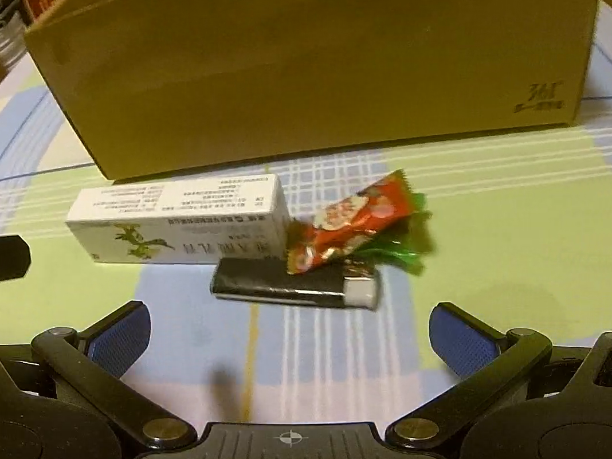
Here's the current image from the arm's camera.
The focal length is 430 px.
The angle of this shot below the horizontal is 51 deg.
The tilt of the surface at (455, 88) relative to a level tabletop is 88 deg.
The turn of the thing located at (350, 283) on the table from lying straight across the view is 9 deg.
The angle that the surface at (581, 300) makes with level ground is 0 deg.
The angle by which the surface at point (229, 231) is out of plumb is 8 deg.
